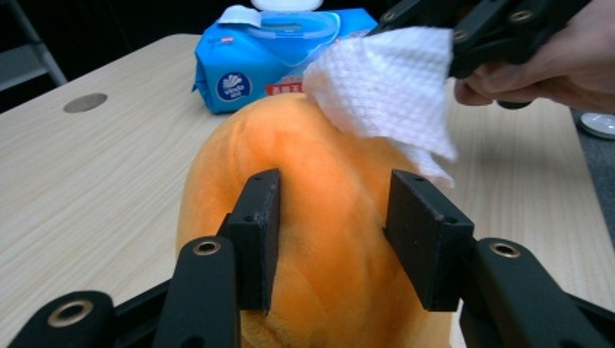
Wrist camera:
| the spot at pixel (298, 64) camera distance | 305 mm |
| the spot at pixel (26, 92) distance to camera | 1618 mm |
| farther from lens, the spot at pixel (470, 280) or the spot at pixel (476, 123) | the spot at pixel (476, 123) |
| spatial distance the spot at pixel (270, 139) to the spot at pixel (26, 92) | 2133 mm |
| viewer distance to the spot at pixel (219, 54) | 303 mm |
